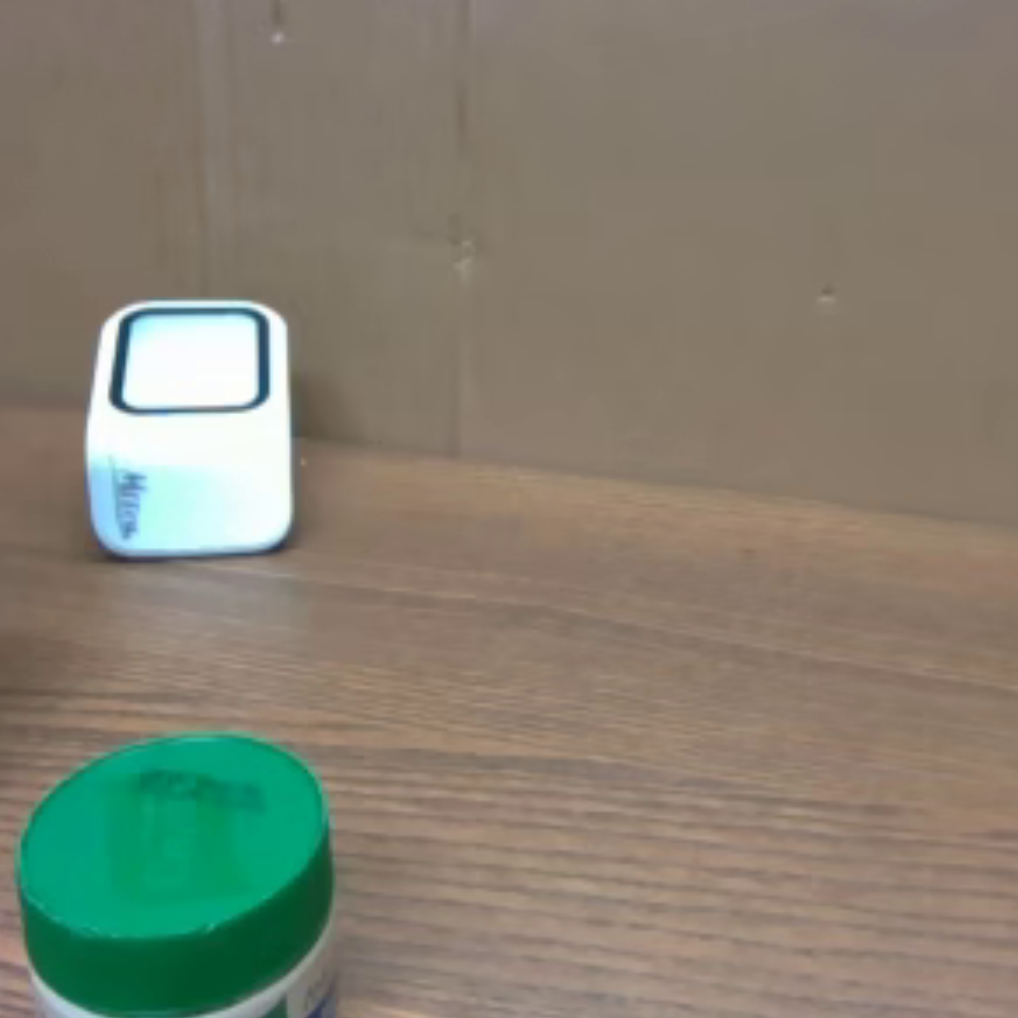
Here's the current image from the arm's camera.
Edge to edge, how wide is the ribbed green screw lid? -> To grasp the ribbed green screw lid, the gripper must open about 6.1 centimetres.
